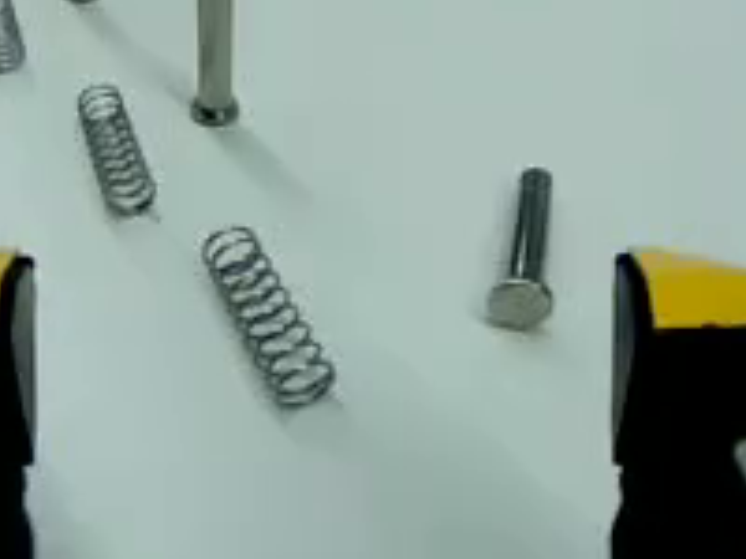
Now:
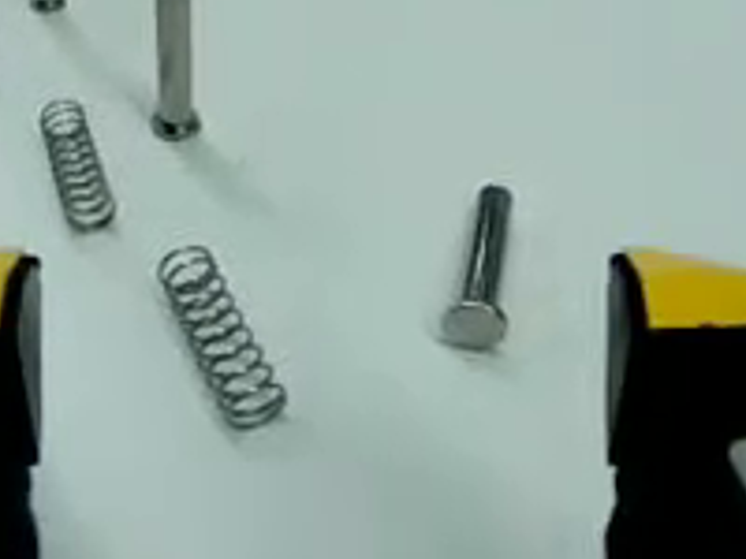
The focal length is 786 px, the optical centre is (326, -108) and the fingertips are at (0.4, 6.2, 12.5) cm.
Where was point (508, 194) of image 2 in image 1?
[548, 177]
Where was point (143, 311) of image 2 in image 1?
[186, 292]
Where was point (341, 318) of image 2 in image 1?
[383, 299]
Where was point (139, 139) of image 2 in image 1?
[178, 125]
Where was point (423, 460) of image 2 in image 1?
[466, 439]
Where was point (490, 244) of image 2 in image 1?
[533, 224]
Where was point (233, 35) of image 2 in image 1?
[269, 26]
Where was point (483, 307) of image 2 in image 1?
[528, 284]
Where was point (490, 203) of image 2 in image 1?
[531, 185]
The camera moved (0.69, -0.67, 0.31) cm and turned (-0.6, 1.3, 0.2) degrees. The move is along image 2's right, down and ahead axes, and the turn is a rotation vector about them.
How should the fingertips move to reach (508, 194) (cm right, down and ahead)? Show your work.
In image 1: (548, 177)
Lens distortion: large, but it mostly cancels out here
With the camera's turn undone = (548, 177) rotated by (0.6, -1.3, -0.2) degrees = (529, 165)
Shift in y = 165 - 194 = -29 px
Pixels from centre = 165 - (-108) = 273 px
Depth = (focal length * move down - pixels from centre * move ahead) / shift = (786 * (-0.67) - 273 * 0.31) / (-29) = (-526.62 - 84.63) / (-29) = -611.25 / (-29) = 21.1 cm
Right of the camera ~ 5.3 cm
Down from the camera ~ 8.7 cm
Offset = (right, down, depth) - fingertips = (5.3, 8.7, 21.1) - (0.4, 6.2, 12.5) = (4.9, 2.5, 8.6) cm
Between the fingers? no
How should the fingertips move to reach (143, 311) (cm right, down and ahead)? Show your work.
In image 1: (186, 292)
Lens distortion: too large to triangulate
Depth by eye ~ 17.8 cm
Right of the camera ~ -4.7 cm
Down from the camera ~ 10.8 cm
Offset = (right, down, depth) - fingertips = (-4.7, 10.8, 17.8) - (0.4, 6.2, 12.5) = (-5.1, 4.6, 5.3) cm
Between the fingers? no
